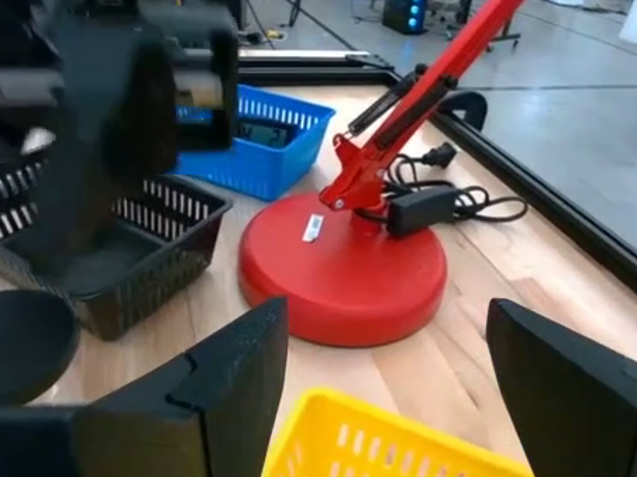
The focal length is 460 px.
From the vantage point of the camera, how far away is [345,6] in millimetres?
5098

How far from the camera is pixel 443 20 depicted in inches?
195.16

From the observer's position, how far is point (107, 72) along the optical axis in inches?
5.58

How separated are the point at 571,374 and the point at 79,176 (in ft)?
0.412

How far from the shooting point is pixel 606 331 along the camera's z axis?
0.307 meters

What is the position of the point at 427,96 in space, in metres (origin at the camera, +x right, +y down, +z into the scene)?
(0.070, -0.091, 0.291)

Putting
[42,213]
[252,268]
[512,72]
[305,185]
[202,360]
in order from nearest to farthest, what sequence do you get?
[202,360] < [42,213] < [252,268] < [305,185] < [512,72]

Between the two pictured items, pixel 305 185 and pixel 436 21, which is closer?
pixel 305 185

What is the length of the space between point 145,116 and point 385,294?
17.5 cm

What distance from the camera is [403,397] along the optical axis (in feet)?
0.835

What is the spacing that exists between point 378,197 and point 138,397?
26.8cm

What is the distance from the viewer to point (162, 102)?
161 millimetres

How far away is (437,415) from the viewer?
24.7cm

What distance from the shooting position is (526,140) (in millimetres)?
2873

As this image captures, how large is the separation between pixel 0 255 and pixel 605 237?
1.417 ft

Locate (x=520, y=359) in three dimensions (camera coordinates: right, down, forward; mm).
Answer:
(39, 24, 86)

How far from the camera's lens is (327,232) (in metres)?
0.328

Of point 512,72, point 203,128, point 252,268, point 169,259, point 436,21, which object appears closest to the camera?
point 203,128

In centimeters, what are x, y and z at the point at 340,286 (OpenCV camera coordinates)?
(1.4, 3.0, 28.6)

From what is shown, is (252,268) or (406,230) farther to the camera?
(406,230)

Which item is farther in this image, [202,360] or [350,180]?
[350,180]

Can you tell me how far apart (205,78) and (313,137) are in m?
0.243

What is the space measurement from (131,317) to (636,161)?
3.315m
